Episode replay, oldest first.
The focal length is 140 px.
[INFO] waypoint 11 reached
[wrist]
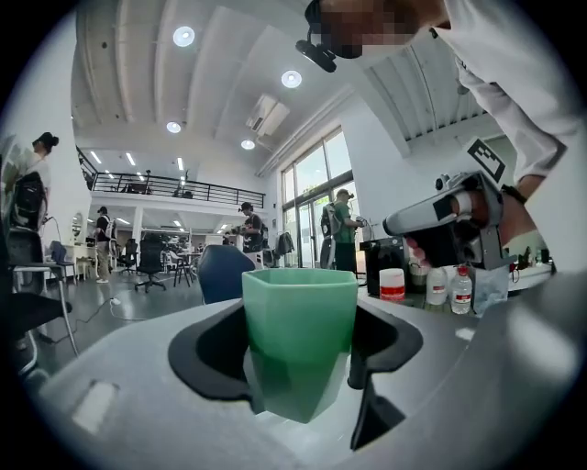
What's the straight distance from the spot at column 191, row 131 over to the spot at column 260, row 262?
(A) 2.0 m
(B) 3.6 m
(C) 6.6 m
C
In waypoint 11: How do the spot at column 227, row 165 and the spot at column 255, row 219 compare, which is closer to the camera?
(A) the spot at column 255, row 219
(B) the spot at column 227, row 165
A
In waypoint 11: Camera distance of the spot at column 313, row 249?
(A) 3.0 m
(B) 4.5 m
B
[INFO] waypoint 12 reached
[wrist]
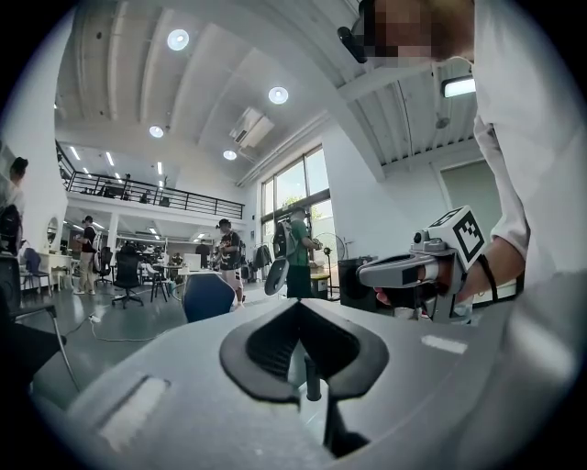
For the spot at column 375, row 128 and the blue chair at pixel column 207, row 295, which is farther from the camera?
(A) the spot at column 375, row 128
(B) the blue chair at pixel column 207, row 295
A
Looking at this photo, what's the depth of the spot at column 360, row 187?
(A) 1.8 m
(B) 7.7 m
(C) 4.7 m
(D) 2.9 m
D
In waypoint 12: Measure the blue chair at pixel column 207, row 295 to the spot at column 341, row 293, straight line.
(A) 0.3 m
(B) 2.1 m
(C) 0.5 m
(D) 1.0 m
B
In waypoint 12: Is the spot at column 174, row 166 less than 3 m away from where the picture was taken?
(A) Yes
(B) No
B
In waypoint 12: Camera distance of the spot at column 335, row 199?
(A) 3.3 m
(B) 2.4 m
A
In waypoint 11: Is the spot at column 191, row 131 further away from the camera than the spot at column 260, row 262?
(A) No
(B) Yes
B
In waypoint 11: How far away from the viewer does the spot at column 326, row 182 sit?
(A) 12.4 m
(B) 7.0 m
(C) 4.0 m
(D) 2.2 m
C
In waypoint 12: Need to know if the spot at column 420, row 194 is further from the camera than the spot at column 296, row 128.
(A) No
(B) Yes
A
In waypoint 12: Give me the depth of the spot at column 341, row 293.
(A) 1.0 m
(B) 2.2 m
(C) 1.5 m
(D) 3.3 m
B
